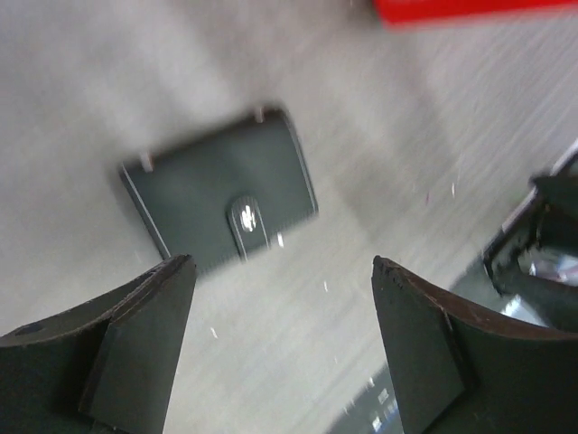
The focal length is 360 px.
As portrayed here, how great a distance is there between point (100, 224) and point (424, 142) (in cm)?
25.3

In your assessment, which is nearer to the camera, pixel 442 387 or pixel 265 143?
pixel 442 387

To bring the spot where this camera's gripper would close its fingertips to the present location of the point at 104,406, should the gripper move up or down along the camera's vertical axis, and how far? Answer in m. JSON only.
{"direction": "down", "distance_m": 0.022}

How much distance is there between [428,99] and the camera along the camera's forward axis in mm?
291

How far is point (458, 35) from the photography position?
0.290 meters

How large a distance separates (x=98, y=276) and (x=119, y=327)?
13.9 centimetres

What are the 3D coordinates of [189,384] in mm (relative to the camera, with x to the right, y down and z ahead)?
(-71, 117, 249)

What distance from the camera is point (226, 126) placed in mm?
216

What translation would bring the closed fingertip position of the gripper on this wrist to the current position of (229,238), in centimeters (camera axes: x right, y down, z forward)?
(-3.4, -0.6, 7.4)

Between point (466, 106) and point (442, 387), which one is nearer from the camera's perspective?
point (442, 387)

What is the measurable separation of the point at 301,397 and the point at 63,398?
0.908 feet

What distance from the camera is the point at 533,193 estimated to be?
408mm

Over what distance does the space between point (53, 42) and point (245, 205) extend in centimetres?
12.5

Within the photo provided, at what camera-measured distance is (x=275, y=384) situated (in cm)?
28.8

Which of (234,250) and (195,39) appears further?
(234,250)

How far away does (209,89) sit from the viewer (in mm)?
206

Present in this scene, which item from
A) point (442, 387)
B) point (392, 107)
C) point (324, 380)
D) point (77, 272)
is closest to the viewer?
point (442, 387)

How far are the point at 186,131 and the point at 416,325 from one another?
0.541 ft

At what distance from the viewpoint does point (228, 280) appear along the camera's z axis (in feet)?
0.796

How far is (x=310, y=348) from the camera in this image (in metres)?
0.296

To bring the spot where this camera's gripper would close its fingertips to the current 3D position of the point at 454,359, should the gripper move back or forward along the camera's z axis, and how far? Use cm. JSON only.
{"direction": "back", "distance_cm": 7.3}

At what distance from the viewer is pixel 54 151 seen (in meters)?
0.177

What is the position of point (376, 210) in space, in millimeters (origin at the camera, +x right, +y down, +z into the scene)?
(71, -7, 294)

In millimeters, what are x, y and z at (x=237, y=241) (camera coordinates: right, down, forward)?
(-34, 15, 227)

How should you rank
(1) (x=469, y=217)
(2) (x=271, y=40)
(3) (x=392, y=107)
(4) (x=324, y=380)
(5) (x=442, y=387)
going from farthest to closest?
(1) (x=469, y=217), (4) (x=324, y=380), (3) (x=392, y=107), (2) (x=271, y=40), (5) (x=442, y=387)

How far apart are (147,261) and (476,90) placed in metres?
0.309

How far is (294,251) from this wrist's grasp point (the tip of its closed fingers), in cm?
11.5
